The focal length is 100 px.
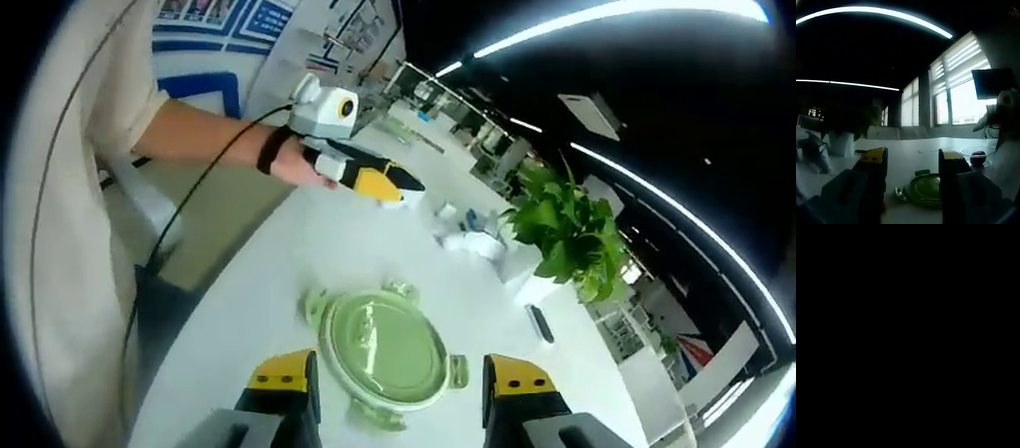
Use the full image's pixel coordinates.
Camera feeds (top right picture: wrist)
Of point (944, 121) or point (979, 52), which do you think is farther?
point (944, 121)

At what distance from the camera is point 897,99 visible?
5.183m

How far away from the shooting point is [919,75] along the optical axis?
3.244 metres

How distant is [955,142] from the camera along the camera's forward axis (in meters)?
0.843

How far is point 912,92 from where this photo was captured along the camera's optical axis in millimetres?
3715

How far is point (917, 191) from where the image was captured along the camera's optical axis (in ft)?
0.596

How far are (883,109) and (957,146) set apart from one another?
15.783 feet

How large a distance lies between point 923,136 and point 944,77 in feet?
4.826

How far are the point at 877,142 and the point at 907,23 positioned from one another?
2132 mm

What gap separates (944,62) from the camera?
211.8 centimetres

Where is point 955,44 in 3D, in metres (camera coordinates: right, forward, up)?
(1.086, 1.673, 1.531)

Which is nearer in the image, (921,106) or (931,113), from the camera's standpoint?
(931,113)

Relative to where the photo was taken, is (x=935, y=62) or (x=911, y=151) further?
(x=935, y=62)

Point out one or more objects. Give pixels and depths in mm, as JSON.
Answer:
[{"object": "dark red tomato", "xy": [977, 158], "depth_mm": 261}, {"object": "round green lid", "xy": [925, 189], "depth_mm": 191}, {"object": "white worktop", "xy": [909, 149], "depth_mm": 684}, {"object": "dark monitor", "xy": [993, 83], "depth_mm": 768}]

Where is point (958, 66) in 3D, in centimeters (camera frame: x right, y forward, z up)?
(105.3, 170.9, 92.9)

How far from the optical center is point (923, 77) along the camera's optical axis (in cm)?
296.8

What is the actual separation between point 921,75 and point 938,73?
85.3cm

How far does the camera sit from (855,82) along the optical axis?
351.9 cm
